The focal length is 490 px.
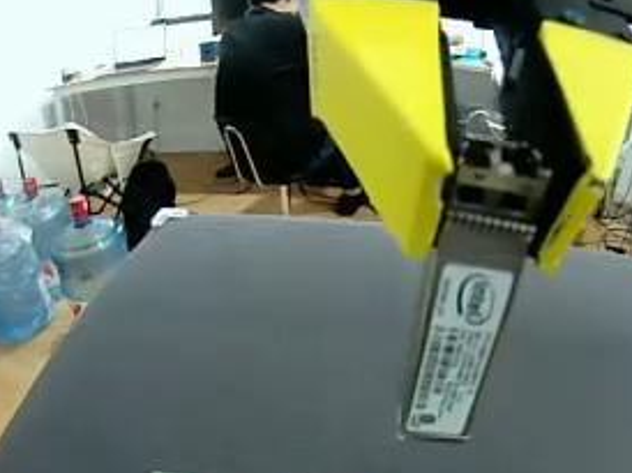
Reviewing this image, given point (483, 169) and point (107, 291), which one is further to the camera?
point (107, 291)

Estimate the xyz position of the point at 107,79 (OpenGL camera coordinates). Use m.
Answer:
(-1.055, 0.867, -2.267)

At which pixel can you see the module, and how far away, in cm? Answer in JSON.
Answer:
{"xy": [457, 338], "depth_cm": 7.4}

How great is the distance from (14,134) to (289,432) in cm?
208.5

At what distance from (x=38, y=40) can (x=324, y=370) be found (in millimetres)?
2599

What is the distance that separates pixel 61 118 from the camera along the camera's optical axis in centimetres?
241.8

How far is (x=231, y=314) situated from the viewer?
1.401 ft

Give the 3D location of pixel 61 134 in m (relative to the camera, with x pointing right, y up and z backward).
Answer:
(-1.001, 0.465, -1.736)

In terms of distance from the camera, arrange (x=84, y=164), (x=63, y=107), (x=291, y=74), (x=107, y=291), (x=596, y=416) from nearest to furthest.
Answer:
(x=596, y=416), (x=107, y=291), (x=291, y=74), (x=84, y=164), (x=63, y=107)

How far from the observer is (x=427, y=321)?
2.91 inches

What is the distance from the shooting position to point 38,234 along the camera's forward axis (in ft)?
5.319

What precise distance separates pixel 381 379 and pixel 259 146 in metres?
1.519

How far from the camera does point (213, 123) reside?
3.066 meters

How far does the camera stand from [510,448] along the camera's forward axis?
28.9 centimetres

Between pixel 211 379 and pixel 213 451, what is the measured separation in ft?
0.229

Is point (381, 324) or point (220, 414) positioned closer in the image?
point (220, 414)

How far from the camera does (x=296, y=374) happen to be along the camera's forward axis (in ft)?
1.173

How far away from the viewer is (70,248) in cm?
140.7
